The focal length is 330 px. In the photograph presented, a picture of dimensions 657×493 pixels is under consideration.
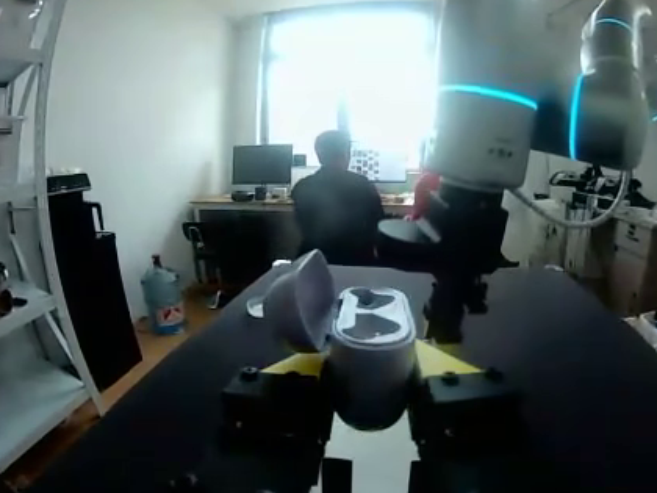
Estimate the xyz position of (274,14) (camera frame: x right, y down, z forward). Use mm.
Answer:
(-603, -2222, 2608)

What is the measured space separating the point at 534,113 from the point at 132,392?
0.50 m

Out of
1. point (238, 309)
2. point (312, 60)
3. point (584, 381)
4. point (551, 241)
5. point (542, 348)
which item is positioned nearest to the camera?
point (584, 381)

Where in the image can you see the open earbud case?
(371,334)

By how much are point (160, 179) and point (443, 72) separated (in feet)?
7.70

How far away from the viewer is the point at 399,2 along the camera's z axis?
91.74 inches

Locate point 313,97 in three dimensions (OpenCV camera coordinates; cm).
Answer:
(-16.1, -133.9, 277.5)

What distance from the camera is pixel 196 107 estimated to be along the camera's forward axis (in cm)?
240.5

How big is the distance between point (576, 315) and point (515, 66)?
43.3 centimetres

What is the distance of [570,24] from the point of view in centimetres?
178.4

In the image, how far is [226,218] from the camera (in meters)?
2.71

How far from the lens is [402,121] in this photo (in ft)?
8.67

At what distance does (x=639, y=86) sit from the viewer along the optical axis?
0.507 ft

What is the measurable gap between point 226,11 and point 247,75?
0.71 meters

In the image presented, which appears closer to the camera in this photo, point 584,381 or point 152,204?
point 584,381

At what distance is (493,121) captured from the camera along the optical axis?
0.22m

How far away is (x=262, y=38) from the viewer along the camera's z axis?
2682 mm

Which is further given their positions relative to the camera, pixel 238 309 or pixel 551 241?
pixel 551 241
